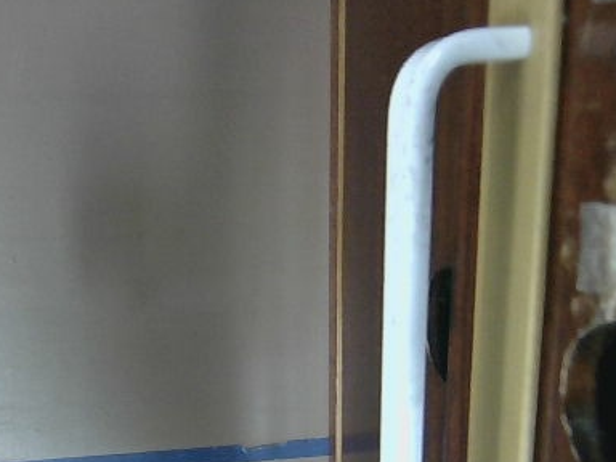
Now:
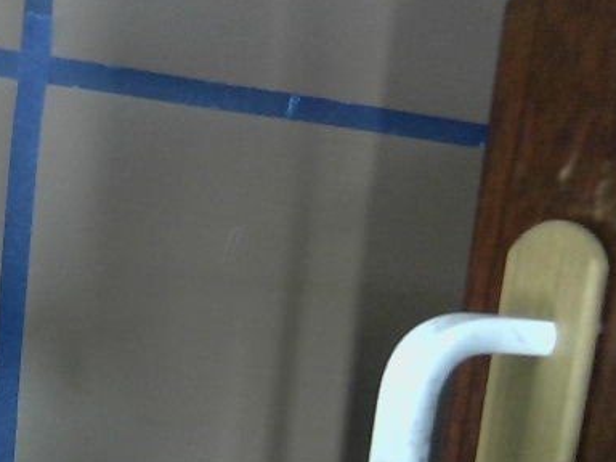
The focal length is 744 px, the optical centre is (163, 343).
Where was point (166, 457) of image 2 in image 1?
out of view
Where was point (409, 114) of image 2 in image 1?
out of view
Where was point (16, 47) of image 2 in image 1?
out of view
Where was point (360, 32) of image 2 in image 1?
out of view
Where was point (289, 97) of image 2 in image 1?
out of view
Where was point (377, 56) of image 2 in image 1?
out of view
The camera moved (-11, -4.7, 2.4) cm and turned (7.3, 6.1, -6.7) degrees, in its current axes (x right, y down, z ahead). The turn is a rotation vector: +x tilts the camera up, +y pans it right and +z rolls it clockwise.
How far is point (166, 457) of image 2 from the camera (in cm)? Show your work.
Match in image 1: out of view, so can't triangulate
Depth by eye ~ 30.1 cm
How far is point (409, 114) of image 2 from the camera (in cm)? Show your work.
Match in image 1: out of view, so can't triangulate
Depth by eye ~ 30.1 cm
